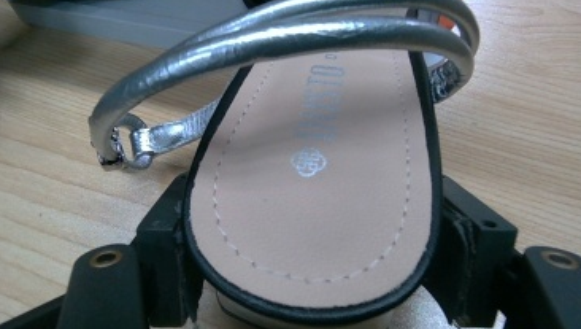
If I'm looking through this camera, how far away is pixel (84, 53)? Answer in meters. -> 0.175 m.
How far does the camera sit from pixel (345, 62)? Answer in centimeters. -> 8.3 cm.
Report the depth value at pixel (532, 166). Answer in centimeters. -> 13.2 cm.
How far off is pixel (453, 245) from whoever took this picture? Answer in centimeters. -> 6.7 cm.
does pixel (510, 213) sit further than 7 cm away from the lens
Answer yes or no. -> Yes.
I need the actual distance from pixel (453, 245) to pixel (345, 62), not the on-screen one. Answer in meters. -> 0.047 m.
